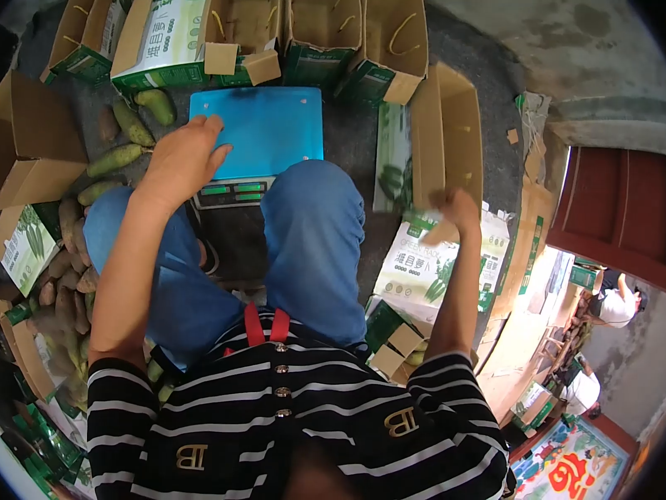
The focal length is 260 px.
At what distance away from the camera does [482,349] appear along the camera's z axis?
115.9 cm

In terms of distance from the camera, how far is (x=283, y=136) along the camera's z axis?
1.845 ft

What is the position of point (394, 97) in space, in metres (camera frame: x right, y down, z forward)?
(0.145, -0.341, 0.494)

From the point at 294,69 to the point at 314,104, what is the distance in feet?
0.34

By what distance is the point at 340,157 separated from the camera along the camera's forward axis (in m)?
0.70

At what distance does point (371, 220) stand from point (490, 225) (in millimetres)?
567

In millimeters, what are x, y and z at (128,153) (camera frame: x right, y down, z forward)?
(-541, -257, 483)

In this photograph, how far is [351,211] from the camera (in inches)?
12.77

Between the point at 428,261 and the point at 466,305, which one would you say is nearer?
the point at 466,305

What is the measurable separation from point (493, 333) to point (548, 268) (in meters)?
0.64

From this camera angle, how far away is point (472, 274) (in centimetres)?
38.6

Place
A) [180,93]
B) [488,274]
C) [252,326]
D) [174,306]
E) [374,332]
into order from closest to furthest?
[174,306] < [252,326] < [180,93] < [374,332] < [488,274]

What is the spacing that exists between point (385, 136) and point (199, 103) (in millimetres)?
495

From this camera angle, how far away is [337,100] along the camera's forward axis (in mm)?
637

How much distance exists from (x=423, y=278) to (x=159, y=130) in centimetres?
98.3

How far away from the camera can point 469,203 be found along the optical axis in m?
0.41

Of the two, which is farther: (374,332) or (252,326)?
(374,332)

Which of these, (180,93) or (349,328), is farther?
(180,93)

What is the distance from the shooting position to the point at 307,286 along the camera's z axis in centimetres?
34.9

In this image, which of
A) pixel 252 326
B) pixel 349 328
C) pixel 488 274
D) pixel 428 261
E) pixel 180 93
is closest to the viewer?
pixel 252 326

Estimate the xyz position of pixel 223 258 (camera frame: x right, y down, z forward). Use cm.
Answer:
(-31.7, 2.5, 69.3)

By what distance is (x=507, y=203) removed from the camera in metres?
0.95

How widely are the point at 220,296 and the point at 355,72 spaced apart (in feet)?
1.78
